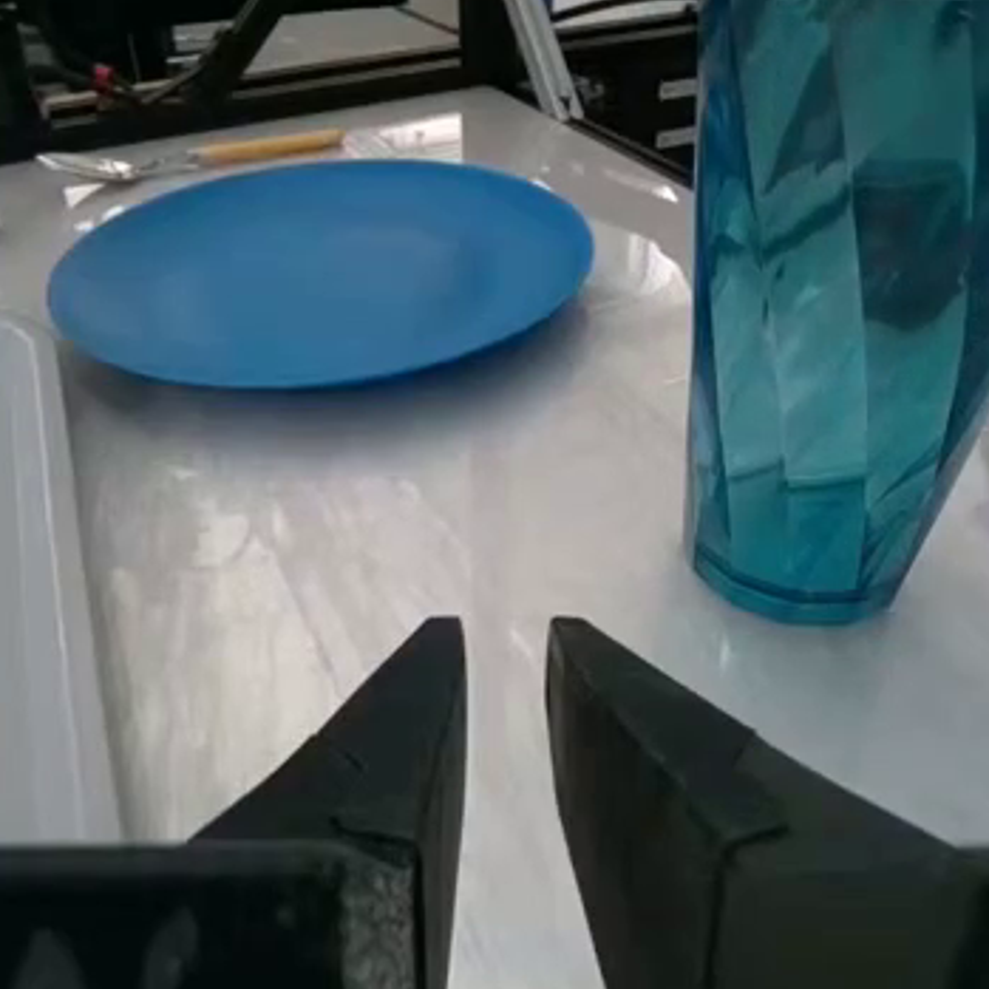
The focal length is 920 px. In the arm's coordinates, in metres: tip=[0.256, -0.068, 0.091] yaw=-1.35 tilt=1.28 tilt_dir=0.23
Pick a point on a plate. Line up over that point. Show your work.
Plate: at (324, 262)
Going straight down, the gripper lands: below the image
Gap right in the image ≈ -0.067 m
Gap up in the image ≈ 0.385 m
Image right, in the arm's axes = (cos(yaw), sin(yaw)) = (cos(-1.35), sin(-1.35)) = (0.219, -0.976)
Image up, in the arm's axes = (-sin(yaw), cos(yaw)) = (0.976, 0.219)
Move = gap right × image right + gap up × image up = -0.067 × (0.219, -0.976) + 0.385 × (0.976, 0.219) = (0.361, 0.150) m
Goal = tip + move = (0.256, -0.068) + (0.361, 0.150) = (0.617, 0.082) m
Length of the move = √(0.361² + 0.150²) = 0.391 m
Lined up to begin with (within 0.02 m)? 0.391 ≥ 0.02, so no
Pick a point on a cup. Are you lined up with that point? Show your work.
Cup: at (868, 290)
Going straight down, the gripper lands: below the image
Gap right in the image ≈ 0.084 m
Gap up in the image ≈ 0.106 m
Image right, in the arm's axes = (cos(yaw), sin(yaw)) = (cos(-1.35), sin(-1.35)) = (0.219, -0.976)
Image up, in the arm's axes = (-sin(yaw), cos(yaw)) = (0.976, 0.219)
Move = gap right × image right + gap up × image up = 0.084 × (0.219, -0.976) + 0.106 × (0.976, 0.219) = (0.122, -0.059) m
Goal = tip + move = (0.256, -0.068) + (0.122, -0.059) = (0.378, -0.127) m
Length of the move = √(0.122² + (-0.059)²) = 0.136 m
Lined up (within 0.02 m)? 0.136 ≥ 0.02, so no
